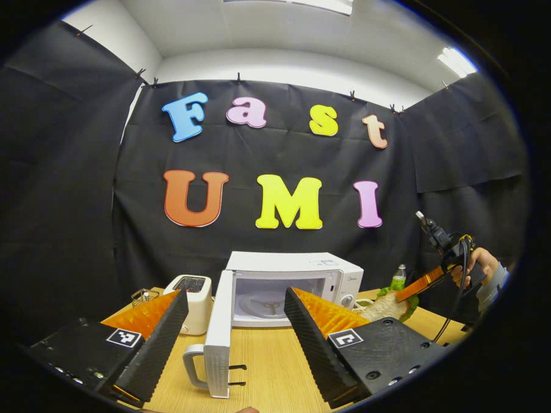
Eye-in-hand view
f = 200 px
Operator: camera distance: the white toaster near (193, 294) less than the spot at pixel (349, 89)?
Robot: yes
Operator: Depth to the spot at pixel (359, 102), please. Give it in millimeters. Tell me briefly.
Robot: The distance from the camera to the spot at pixel (359, 102) is 1158 millimeters.
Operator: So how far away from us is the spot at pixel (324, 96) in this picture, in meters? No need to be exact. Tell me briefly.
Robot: Seen from the camera, the spot at pixel (324, 96) lies at a depth of 1.10 meters.
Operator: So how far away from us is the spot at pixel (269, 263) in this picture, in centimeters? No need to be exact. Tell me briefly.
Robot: Measured from the camera, the spot at pixel (269, 263) is 59 centimeters away.
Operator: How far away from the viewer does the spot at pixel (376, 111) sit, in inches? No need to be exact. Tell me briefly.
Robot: Seen from the camera, the spot at pixel (376, 111) lies at a depth of 46 inches.
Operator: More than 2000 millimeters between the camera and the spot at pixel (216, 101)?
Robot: no
